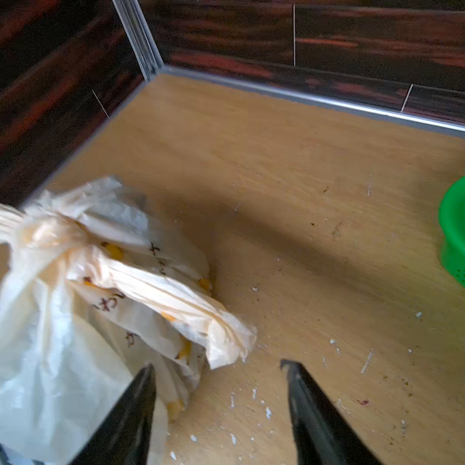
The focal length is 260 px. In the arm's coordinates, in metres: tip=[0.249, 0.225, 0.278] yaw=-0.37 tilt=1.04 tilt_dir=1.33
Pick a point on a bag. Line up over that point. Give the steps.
Bag: at (61, 328)
Going straight down, the gripper lands at: (265, 401)
Gap right in the picture ≈ -0.103 m
Gap up in the picture ≈ 0.028 m
Picture right, in the arm's axes = (cos(yaw), sin(yaw)) = (cos(-0.37), sin(-0.37)) = (0.932, -0.362)
Picture up, in the arm's axes = (-sin(yaw), cos(yaw)) = (0.362, 0.932)
Move = gap right · picture right + gap up · picture up = -0.103 · (0.932, -0.362) + 0.028 · (0.362, 0.932) = (-0.086, 0.063) m
Goal = tip + move = (0.249, 0.225) + (-0.086, 0.063) = (0.163, 0.288) m
Length of the move = √((-0.086)² + 0.063²) = 0.107 m
Already lined up (within 0.02 m)? 0.107 ≥ 0.02, so no
